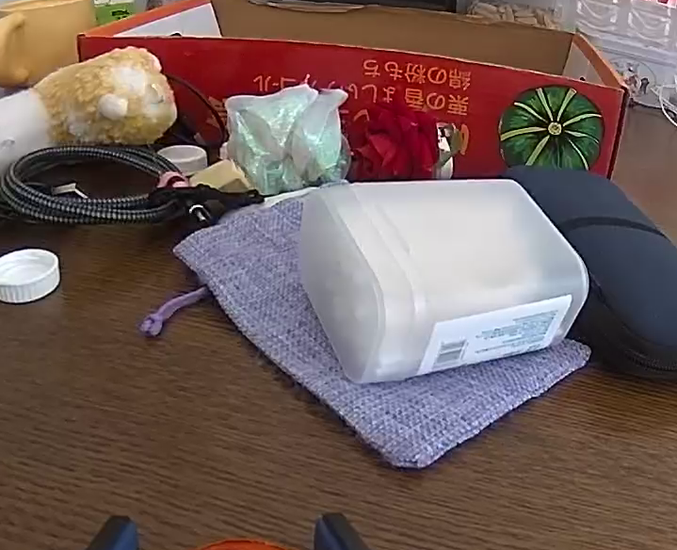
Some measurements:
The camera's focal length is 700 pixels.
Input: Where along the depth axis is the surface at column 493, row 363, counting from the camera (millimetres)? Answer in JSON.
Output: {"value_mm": 231}
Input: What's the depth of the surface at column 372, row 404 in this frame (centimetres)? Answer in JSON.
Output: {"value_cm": 20.9}
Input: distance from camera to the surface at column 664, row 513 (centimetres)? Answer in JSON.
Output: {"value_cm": 18.4}
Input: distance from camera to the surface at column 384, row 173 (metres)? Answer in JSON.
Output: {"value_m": 0.336}
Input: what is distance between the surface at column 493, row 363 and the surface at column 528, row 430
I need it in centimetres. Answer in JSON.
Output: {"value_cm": 2.8}
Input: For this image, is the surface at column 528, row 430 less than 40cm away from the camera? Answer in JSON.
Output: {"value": true}
